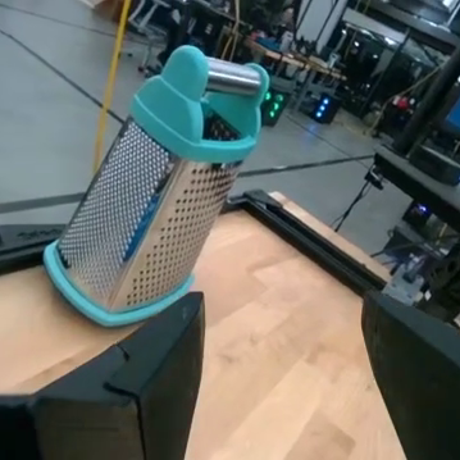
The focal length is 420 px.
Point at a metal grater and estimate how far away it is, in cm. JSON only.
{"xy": [122, 255], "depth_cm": 35.7}
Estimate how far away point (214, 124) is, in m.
0.397
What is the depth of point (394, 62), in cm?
508.8
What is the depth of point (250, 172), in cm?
346.1
